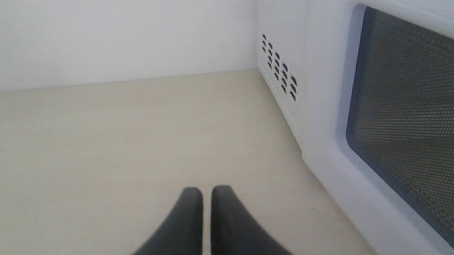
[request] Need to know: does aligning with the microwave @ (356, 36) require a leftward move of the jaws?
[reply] no
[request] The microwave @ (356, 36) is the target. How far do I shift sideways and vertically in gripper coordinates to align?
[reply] 11.8 centimeters to the right, 3.3 centimeters up
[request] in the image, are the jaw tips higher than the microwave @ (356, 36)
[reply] no
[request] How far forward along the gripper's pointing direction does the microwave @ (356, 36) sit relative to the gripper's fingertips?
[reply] 20.9 centimeters
